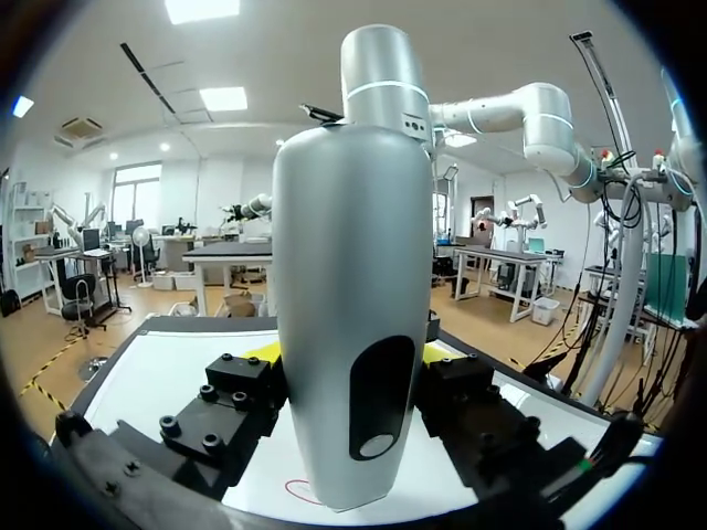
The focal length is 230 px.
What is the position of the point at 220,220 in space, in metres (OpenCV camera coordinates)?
(-2.769, -0.787, 4.288)

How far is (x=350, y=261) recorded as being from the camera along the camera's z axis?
0.066 meters

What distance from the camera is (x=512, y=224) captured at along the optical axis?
2702 millimetres

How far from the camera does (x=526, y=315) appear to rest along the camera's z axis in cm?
233.5

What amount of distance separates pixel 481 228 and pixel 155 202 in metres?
6.323

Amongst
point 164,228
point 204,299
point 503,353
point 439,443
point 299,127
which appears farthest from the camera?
point 164,228

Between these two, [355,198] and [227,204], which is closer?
[355,198]

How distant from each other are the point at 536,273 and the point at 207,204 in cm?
588.9

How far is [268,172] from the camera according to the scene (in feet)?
14.818

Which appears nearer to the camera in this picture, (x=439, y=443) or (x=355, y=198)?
(x=355, y=198)

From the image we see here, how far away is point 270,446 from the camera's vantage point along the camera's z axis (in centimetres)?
16.0

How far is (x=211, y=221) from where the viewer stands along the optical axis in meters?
4.222

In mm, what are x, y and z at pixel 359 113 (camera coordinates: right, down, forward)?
(7, -145, 203)

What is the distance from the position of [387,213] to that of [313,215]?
0.070 ft

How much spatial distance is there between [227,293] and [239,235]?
135.5 cm

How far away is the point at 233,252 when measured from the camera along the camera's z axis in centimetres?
144.5

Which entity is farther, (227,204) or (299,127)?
(227,204)

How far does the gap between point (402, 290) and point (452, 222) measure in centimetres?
527.1

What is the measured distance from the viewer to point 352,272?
66mm

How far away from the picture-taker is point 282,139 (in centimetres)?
371.1

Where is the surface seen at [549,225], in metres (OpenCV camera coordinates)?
(4.318, -0.704, 3.740)

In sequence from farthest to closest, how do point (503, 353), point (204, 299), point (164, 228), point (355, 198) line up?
point (164, 228)
point (503, 353)
point (204, 299)
point (355, 198)

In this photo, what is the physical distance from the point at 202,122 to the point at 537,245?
19.512ft
